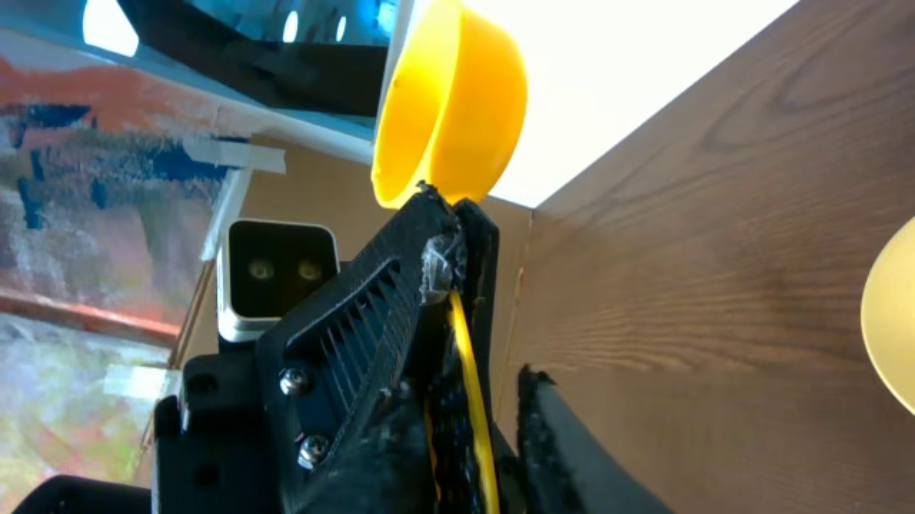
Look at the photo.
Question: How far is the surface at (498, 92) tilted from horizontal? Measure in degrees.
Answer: 73

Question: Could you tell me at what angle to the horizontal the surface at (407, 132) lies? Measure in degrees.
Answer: 49

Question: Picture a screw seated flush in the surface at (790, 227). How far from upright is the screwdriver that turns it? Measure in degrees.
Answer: 0

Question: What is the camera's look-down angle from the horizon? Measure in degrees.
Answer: 11

